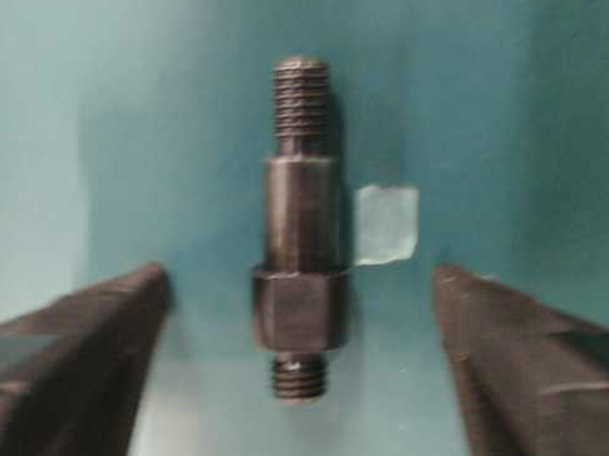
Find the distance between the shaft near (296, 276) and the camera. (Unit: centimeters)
15.2 centimeters

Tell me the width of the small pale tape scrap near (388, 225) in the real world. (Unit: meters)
0.013 meters

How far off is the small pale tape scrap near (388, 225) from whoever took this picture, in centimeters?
16.5 centimeters

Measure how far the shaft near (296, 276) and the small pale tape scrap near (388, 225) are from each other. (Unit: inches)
1.0 inches

